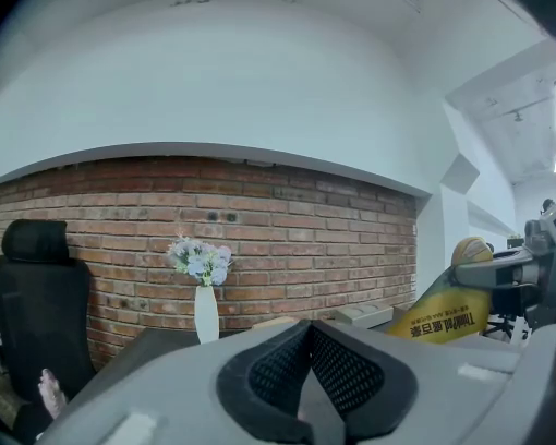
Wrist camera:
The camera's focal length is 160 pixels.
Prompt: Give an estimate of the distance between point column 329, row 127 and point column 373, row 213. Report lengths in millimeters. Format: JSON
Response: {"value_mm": 470}

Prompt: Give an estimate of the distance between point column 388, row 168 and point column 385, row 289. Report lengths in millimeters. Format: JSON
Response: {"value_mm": 627}

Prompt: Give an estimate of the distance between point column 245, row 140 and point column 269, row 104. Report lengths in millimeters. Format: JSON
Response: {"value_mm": 188}

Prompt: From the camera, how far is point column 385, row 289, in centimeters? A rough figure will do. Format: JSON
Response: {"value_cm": 71}

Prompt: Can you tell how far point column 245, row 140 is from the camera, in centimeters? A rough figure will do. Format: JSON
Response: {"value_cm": 54}

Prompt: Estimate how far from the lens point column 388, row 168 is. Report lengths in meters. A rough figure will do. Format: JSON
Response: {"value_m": 0.65}

